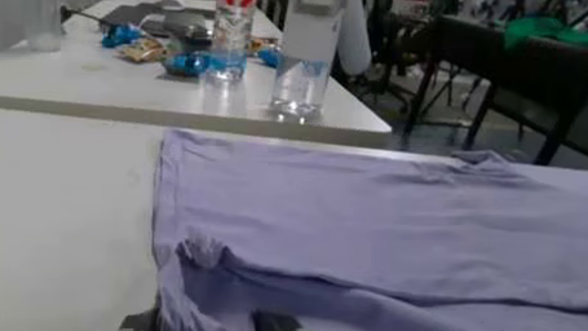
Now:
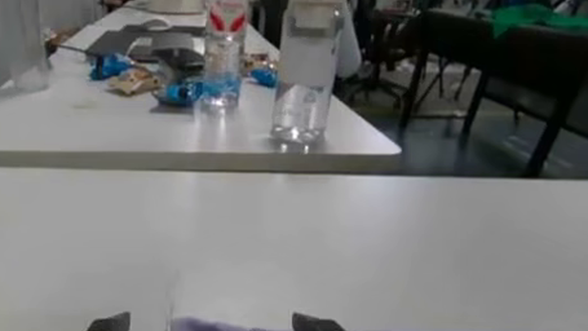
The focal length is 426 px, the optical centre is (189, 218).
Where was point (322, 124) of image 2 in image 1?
[319, 101]
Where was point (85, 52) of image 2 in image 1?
[100, 20]
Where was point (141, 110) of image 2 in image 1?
[149, 76]
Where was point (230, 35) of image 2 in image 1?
[239, 10]
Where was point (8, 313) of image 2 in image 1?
[11, 224]
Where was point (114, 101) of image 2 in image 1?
[123, 66]
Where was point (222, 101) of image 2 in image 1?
[227, 75]
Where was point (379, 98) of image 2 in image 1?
[386, 102]
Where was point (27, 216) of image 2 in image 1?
[34, 152]
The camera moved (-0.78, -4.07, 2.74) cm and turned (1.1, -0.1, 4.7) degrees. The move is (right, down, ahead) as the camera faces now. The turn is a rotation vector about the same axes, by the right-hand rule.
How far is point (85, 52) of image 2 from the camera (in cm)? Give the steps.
Same point in image 1: (100, 20)
Lens distortion: small
Corrected for the turn = (100, 20) rotated by (-1.1, 0.1, -4.7) degrees = (86, 38)
Parallax in y = 38 - 52 = -14 px
Pixels from centre = 38 - 218 = -180 px
Depth = (focal length × move down - pixels from centre × move ahead) / parallax = (426 × (-4.07) - (-180) × 2.74) / (-14) = (-1733.82 - (-493.2)) / (-14) = -1240.62 / (-14) = 88.6 cm
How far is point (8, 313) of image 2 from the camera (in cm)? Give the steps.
Same point in image 1: (11, 224)
Lens distortion: small
Corrected for the turn = (11, 224) rotated by (-1.1, 0.1, -4.7) degrees = (13, 247)
Parallax in y = 247 - 313 = -66 px
Pixels from centre = 247 - 218 = 29 px
Depth = (focal length × move down - pixels from centre × move ahead) / parallax = (426 × (-4.07) - 29 × 2.74) / (-66) = (-1733.82 - 79.46) / (-66) = -1813.28 / (-66) = 27.5 cm
